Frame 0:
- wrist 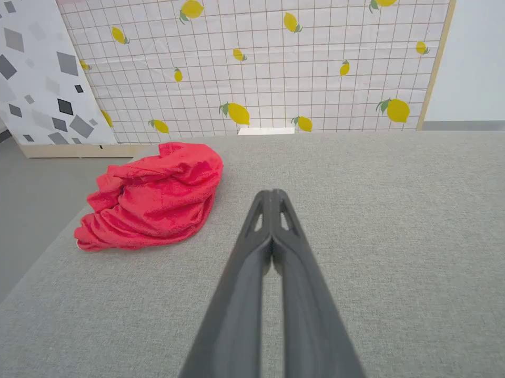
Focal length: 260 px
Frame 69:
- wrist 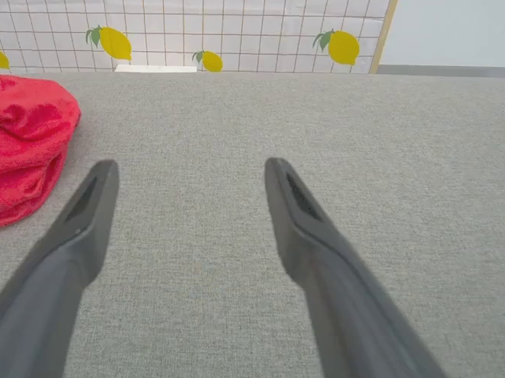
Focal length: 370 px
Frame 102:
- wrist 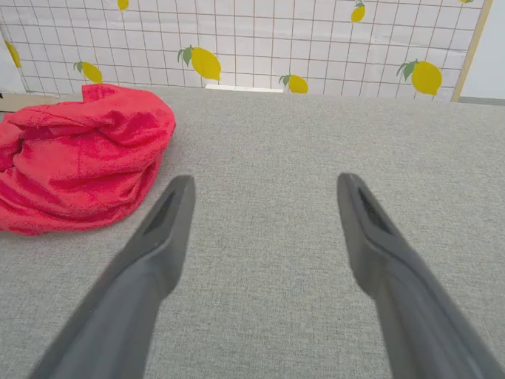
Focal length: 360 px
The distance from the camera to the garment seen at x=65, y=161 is 27 cm.
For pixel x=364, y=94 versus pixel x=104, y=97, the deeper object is pixel x=364, y=94.
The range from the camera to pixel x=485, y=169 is 34 cm.
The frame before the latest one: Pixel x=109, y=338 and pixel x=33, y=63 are 97 cm apart.
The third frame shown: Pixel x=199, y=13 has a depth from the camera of 89 cm.
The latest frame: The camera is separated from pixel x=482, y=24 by 83 cm.
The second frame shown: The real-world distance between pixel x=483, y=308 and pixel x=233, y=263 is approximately 15 cm.
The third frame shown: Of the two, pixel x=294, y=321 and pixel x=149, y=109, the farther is pixel x=149, y=109.
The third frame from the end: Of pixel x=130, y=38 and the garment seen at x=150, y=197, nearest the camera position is the garment seen at x=150, y=197.
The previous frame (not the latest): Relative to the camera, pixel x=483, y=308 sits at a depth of 26 cm.
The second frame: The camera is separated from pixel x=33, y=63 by 91 cm.
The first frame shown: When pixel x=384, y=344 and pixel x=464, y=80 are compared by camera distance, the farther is pixel x=464, y=80.
